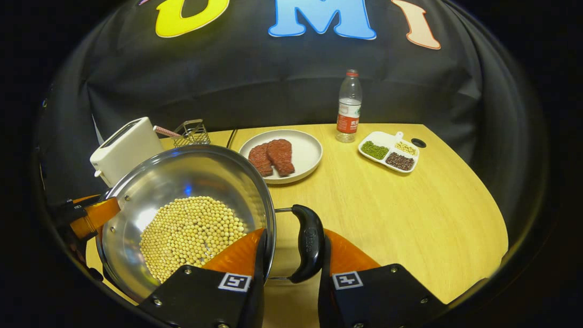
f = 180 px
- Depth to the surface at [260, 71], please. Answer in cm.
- About 44.9 centimeters.
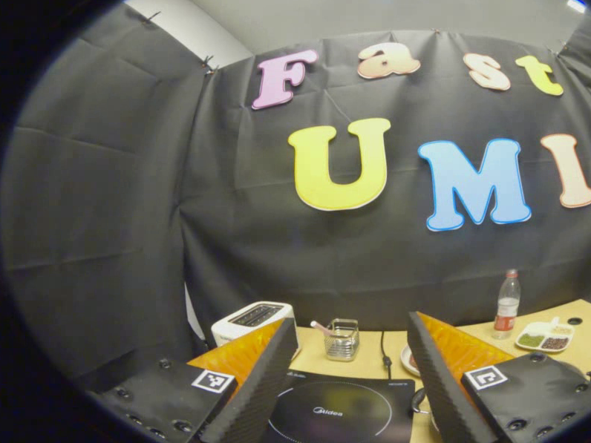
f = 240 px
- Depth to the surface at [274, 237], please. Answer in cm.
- About 80.2 centimeters.
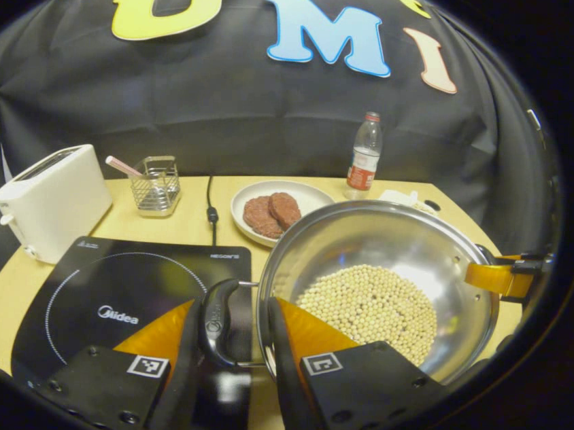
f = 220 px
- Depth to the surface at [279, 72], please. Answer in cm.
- About 43.4 centimeters.
